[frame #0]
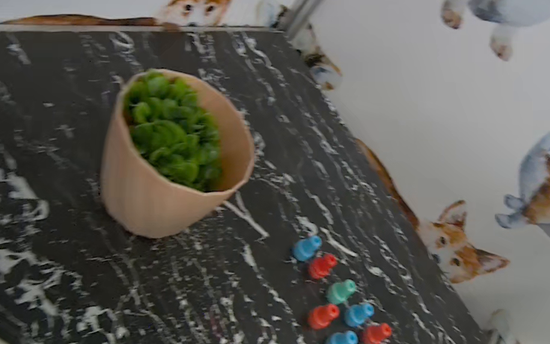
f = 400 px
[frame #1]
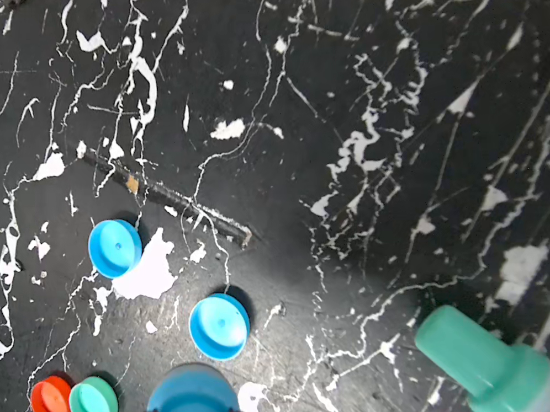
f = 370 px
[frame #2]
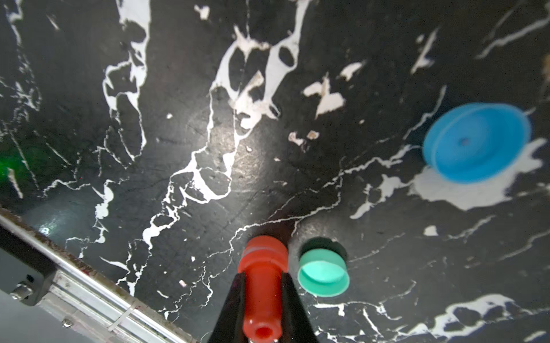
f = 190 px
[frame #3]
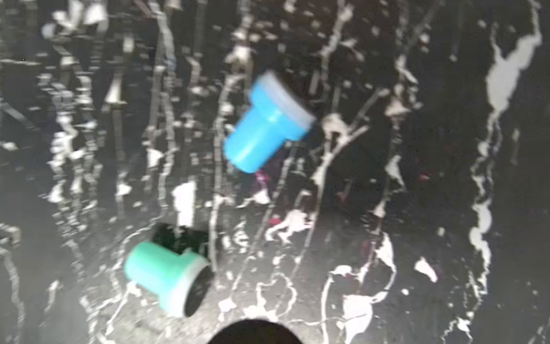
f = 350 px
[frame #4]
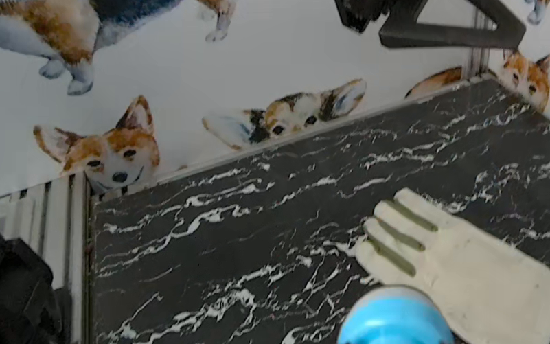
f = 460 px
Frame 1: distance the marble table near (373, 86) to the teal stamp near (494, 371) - 0.09 metres
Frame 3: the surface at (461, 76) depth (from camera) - 0.15 metres
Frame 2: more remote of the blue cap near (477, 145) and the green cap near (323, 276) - the green cap
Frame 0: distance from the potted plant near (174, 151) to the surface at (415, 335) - 0.47 metres
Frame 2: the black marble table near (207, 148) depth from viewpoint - 0.09 metres
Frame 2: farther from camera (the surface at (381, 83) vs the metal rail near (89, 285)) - the metal rail near (89, 285)
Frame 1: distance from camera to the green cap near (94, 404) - 0.18 metres
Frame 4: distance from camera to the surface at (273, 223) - 0.66 metres
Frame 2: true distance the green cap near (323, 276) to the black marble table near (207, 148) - 0.09 metres
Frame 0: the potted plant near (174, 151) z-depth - 0.38 metres
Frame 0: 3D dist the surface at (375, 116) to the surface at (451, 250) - 0.30 metres
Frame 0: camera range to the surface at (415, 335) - 0.61 metres
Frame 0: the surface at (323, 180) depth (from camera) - 0.68 metres
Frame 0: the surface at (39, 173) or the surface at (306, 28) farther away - the surface at (306, 28)
